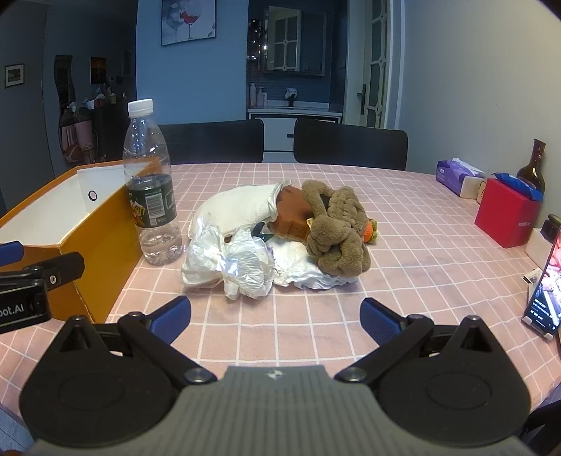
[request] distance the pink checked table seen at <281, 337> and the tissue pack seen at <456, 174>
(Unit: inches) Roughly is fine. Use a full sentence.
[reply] A string stretched from the pink checked table seen at <281, 337> to the tissue pack seen at <456, 174> would measure 27 inches.
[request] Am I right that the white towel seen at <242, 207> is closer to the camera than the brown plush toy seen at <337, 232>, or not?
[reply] Nope.
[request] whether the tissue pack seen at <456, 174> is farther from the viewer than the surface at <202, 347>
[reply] Yep.
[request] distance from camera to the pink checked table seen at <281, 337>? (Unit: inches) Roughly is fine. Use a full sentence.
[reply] The estimated depth of the pink checked table seen at <281, 337> from the camera is 10 inches.
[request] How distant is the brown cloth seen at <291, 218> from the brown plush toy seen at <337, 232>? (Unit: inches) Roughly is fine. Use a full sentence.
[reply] The distance separating the brown plush toy seen at <337, 232> and the brown cloth seen at <291, 218> is roughly 3 inches.
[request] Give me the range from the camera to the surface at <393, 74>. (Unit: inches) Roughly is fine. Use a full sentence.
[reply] In camera coordinates, the surface at <393, 74> has a depth of 40 inches.
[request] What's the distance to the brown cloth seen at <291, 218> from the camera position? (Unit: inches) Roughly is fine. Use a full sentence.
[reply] The camera is separated from the brown cloth seen at <291, 218> by 14 inches.
